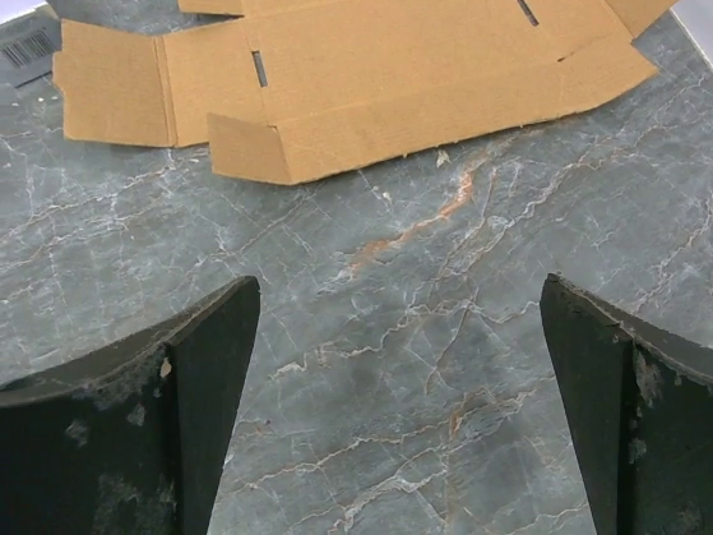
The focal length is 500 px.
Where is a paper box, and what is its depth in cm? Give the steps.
Pixel: (383, 63)
Edges: (58, 53), (638, 53)
Size in the image = 638 − 58 = 580 px
Physical size ≈ 31.9 cm
Depth = focal length × physical size / size in the image = 500 × 31.9 / 580 = 27.5 cm
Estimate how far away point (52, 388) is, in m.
0.073
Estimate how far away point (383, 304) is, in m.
0.234
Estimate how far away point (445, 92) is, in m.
0.289
